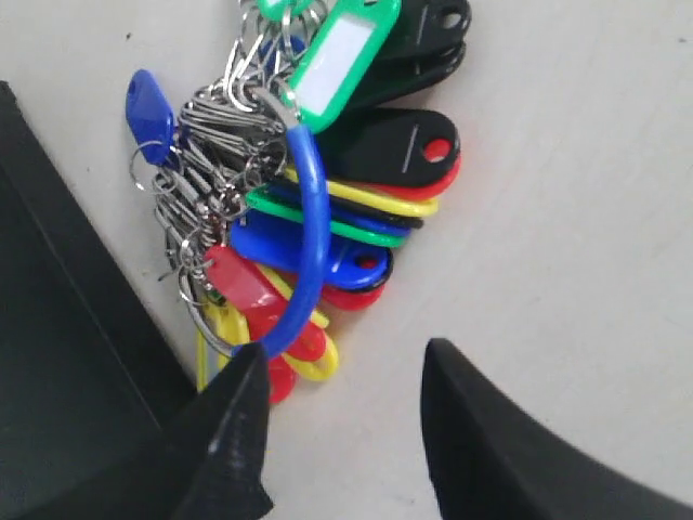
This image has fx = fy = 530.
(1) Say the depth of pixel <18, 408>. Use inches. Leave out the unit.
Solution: 9.9
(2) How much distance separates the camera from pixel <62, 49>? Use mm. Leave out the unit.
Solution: 240
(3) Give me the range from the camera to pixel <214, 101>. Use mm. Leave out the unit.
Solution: 172
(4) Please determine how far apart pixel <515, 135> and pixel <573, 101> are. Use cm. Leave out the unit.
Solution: 1.6
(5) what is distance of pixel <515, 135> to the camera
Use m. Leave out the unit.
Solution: 0.144
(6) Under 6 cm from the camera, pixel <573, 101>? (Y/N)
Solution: N.
